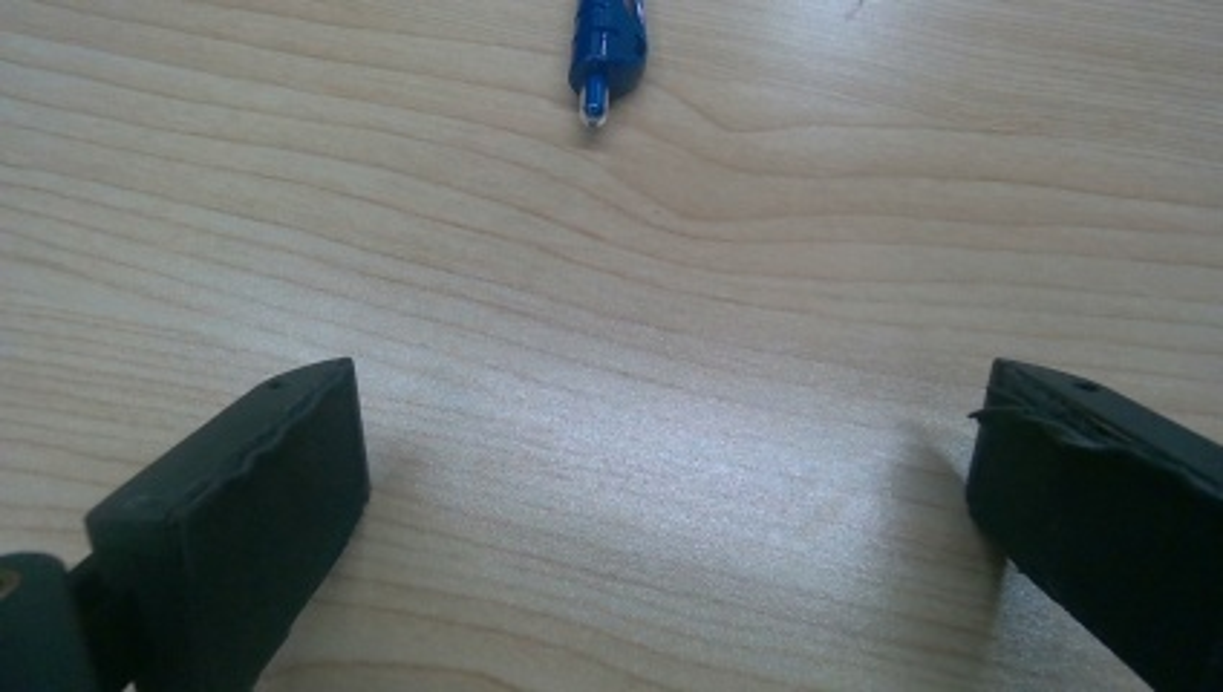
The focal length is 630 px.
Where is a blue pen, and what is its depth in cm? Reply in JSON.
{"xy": [610, 33], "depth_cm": 13.1}
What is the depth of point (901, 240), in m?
0.12
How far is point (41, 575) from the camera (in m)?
0.05
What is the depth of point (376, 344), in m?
0.11
